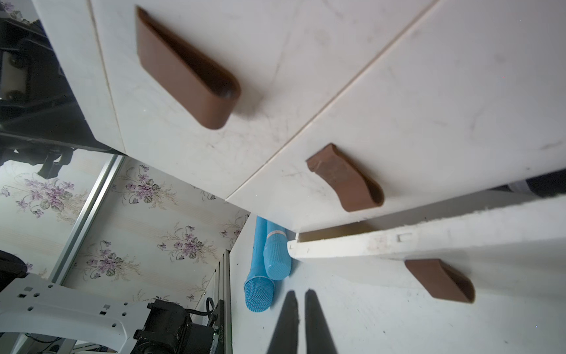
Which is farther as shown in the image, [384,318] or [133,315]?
[133,315]

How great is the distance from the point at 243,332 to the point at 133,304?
0.669 feet

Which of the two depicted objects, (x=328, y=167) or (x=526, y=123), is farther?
(x=328, y=167)

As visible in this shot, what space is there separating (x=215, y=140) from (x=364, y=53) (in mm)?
88

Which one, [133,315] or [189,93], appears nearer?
[189,93]

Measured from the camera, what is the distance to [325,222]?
0.568 ft

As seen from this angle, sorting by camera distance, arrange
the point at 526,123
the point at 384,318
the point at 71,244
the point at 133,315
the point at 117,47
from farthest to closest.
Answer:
the point at 71,244 → the point at 133,315 → the point at 384,318 → the point at 117,47 → the point at 526,123

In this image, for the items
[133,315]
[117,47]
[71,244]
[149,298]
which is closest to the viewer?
[117,47]

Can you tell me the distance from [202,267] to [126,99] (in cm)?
73.0

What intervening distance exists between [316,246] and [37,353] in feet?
3.243

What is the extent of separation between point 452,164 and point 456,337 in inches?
4.74

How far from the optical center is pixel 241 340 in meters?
0.390

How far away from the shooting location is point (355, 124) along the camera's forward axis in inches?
3.23

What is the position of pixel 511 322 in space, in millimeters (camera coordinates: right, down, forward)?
(126, 74, 112)

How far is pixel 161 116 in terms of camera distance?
0.121 metres

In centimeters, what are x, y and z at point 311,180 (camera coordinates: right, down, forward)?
(1.7, 0.2, 12.9)

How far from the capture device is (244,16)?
0.215 feet

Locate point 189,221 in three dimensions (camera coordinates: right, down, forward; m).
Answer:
(-0.292, 0.131, 0.718)

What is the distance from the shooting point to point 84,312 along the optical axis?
37.2cm

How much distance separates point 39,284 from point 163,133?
419 millimetres

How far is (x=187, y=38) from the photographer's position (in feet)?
0.252

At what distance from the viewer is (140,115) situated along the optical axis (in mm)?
126

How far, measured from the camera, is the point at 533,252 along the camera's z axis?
6.9cm
